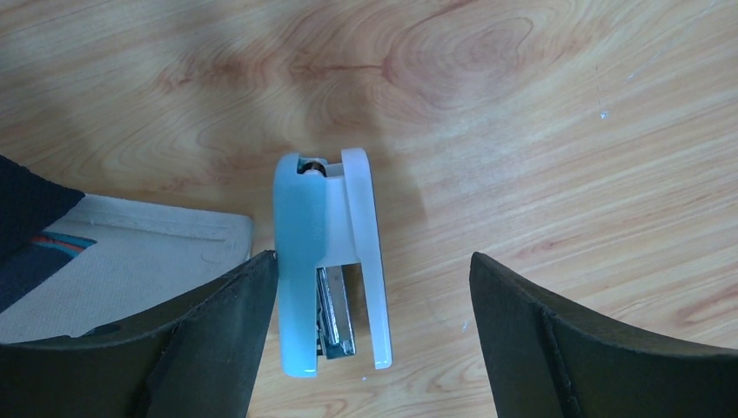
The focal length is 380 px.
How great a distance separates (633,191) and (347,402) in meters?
0.193

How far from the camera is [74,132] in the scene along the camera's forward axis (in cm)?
14.6

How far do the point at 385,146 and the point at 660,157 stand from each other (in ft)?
0.442

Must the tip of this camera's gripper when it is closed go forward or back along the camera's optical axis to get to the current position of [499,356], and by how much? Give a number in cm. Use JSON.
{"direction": "back", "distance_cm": 3.7}

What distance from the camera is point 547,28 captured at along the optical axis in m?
0.152

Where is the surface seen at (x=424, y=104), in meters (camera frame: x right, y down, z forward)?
(0.020, -0.045, 0.158)

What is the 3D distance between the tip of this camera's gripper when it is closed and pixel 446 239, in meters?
0.050

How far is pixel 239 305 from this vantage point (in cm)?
10.6

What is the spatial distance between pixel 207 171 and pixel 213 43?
50 millimetres

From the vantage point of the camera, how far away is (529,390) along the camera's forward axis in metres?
0.090

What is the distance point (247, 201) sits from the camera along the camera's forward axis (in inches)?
6.49

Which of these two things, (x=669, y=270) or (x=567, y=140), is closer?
(x=567, y=140)

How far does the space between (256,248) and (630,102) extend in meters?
0.183

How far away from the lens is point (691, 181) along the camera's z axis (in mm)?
188

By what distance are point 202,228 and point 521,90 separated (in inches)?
5.80

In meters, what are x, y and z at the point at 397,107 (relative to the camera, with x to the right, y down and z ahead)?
(0.009, -0.044, 0.157)

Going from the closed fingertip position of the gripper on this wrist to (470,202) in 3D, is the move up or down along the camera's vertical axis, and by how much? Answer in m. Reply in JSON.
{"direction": "up", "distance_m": 0.022}

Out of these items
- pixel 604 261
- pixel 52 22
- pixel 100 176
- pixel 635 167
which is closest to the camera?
pixel 52 22

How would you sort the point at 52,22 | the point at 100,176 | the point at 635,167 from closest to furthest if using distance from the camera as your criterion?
the point at 52,22, the point at 100,176, the point at 635,167

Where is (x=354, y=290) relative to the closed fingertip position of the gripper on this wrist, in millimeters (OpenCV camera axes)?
(-9, 21, 39)

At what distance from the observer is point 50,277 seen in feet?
0.393

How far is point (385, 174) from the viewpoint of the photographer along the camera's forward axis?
0.168m

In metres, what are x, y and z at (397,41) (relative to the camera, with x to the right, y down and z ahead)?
(0.008, -0.067, 0.147)

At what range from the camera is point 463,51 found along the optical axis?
15.1 centimetres

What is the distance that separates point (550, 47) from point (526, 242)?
91 mm

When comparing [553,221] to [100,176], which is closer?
[100,176]
